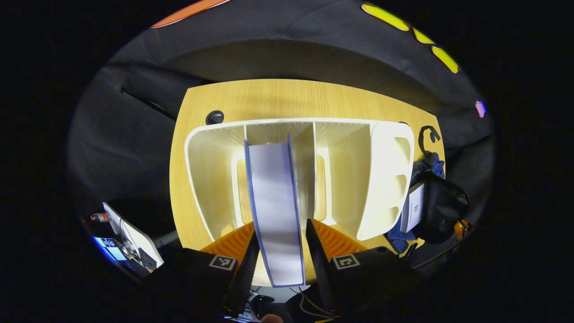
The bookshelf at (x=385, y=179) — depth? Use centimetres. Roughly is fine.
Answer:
18
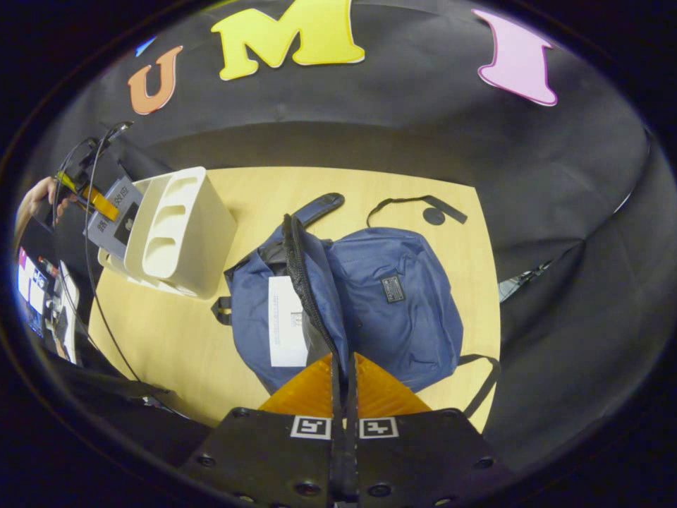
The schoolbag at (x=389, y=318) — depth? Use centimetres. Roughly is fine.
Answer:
36
